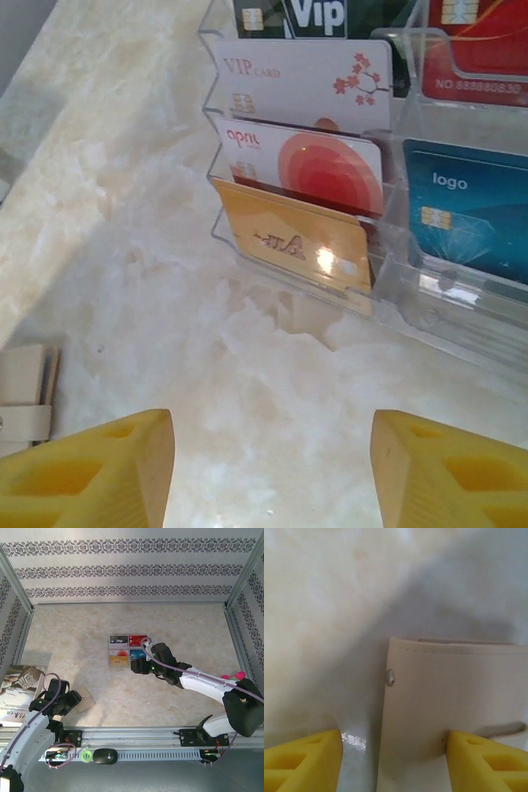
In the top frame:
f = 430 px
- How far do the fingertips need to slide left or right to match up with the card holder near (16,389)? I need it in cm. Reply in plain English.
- The side-to-side move that centers the gripper on the card holder near (16,389) is 17.6 cm left.
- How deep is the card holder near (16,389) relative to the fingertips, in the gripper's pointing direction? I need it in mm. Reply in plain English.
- Measured along the approach axis, the fingertips are short of the card holder near (16,389) by 163 mm.
